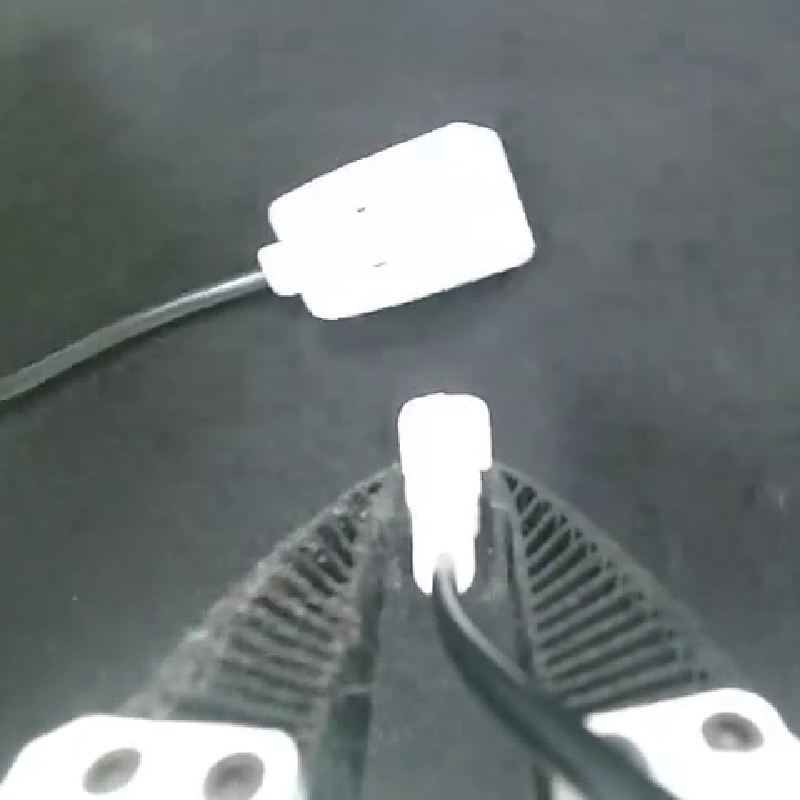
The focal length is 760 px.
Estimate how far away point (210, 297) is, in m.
0.18
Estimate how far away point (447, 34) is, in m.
0.18
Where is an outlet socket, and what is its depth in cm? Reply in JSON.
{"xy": [402, 220], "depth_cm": 16.6}
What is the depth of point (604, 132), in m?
0.18
